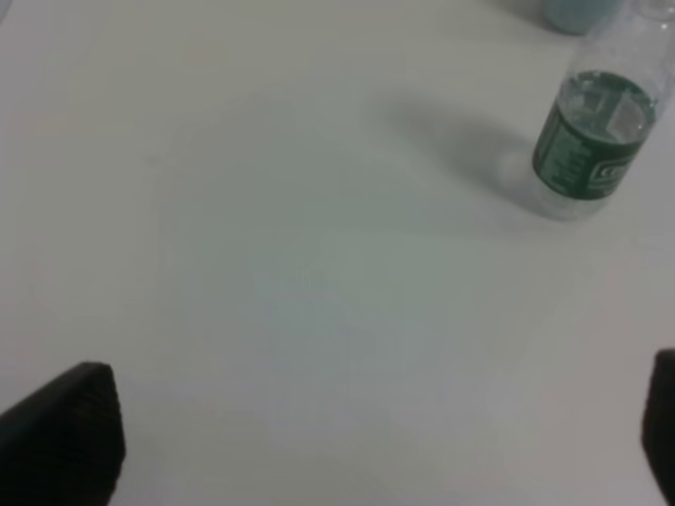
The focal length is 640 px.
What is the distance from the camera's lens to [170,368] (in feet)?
1.143

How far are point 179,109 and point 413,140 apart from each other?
7.00 inches

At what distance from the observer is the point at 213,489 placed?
1.015ft

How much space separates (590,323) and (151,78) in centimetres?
36.8

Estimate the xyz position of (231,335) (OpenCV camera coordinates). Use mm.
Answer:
(-64, 45, 364)

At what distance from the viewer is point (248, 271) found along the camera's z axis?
1.292 feet

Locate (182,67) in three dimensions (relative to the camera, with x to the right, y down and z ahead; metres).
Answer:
(-0.128, -0.151, 0.515)

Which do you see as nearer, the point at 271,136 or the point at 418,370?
the point at 418,370

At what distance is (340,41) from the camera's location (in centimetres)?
54.7

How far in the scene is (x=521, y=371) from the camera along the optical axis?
1.186 ft

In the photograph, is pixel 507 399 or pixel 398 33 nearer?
pixel 507 399

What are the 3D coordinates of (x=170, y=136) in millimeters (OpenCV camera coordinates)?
(-125, -87, 466)

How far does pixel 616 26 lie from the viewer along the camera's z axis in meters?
0.348

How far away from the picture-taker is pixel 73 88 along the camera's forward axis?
1.617ft

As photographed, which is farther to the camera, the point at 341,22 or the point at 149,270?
the point at 341,22

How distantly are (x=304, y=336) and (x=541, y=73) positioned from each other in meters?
0.321

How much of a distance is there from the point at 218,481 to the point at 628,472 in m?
0.206

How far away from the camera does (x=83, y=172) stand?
43.8 cm

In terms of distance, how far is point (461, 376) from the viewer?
0.357 m

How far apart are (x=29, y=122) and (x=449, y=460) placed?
371mm

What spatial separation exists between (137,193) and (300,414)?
19.3 cm
